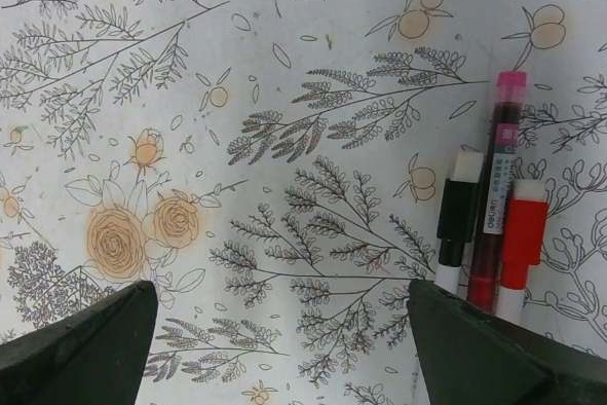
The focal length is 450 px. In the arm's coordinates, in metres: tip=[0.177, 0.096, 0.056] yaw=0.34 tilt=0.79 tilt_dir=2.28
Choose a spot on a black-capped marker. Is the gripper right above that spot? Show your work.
Black-capped marker: at (456, 223)
Where the gripper would land: (325, 258)
Error right in the picture ≈ 0.054 m
Error up in the picture ≈ 0.019 m
Picture right, in the arm's axes = (cos(yaw), sin(yaw)) = (cos(0.34), sin(0.34)) = (0.943, 0.333)
Picture up, in the arm's axes = (-sin(yaw), cos(yaw)) = (-0.333, 0.943)
Move = error right × picture right + error up × picture up = 0.054 × (0.943, 0.333) + 0.019 × (-0.333, 0.943) = (0.045, 0.036) m
Target = tip + move = (0.177, 0.096) + (0.045, 0.036) = (0.222, 0.132) m
Distance to move = √(0.045² + 0.036²) = 0.058 m
Lined up (within 0.02 m)? 0.058 ≥ 0.02, so no
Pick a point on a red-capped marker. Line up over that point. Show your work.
Red-capped marker: at (519, 242)
Where the gripper would land: (325, 258)
Error right in the picture ≈ 0.077 m
Error up in the picture ≈ 0.013 m
Picture right, in the arm's axes = (cos(yaw), sin(yaw)) = (cos(0.34), sin(0.34)) = (0.943, 0.333)
Picture up, in the arm's axes = (-sin(yaw), cos(yaw)) = (-0.333, 0.943)
Move = error right × picture right + error up × picture up = 0.077 × (0.943, 0.333) + 0.013 × (-0.333, 0.943) = (0.068, 0.038) m
Target = tip + move = (0.177, 0.096) + (0.068, 0.038) = (0.245, 0.134) m
Distance to move = √(0.068² + 0.038²) = 0.078 m
Lined up already (within 0.02 m)? 0.078 ≥ 0.02, so no
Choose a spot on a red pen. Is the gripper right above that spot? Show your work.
Red pen: at (498, 179)
Where the gripper would land: (325, 258)
Error right in the picture ≈ 0.069 m
Error up in the picture ≈ 0.035 m
Picture right, in the arm's axes = (cos(yaw), sin(yaw)) = (cos(0.34), sin(0.34)) = (0.943, 0.333)
Picture up, in the arm's axes = (-sin(yaw), cos(yaw)) = (-0.333, 0.943)
Move = error right × picture right + error up × picture up = 0.069 × (0.943, 0.333) + 0.035 × (-0.333, 0.943) = (0.053, 0.056) m
Target = tip + move = (0.177, 0.096) + (0.053, 0.056) = (0.230, 0.152) m
Distance to move = √(0.053² + 0.056²) = 0.077 m
Lined up (within 0.02 m)? 0.077 ≥ 0.02, so no
